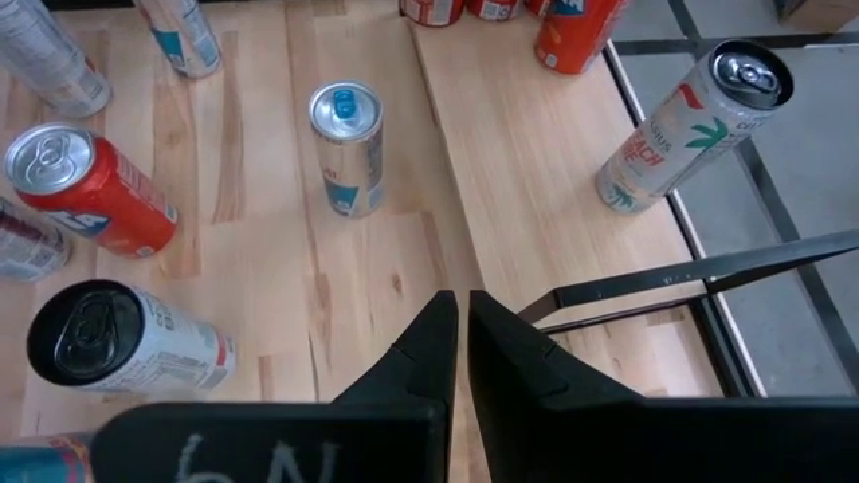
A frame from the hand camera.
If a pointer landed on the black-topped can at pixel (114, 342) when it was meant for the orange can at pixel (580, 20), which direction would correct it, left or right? right
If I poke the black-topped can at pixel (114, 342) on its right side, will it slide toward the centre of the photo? no
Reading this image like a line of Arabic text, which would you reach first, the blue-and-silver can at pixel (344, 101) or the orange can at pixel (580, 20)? the orange can
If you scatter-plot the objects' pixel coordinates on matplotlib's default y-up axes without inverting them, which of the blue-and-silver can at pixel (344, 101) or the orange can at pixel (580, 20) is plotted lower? the orange can
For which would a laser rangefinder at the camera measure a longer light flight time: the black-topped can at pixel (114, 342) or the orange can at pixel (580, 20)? the orange can
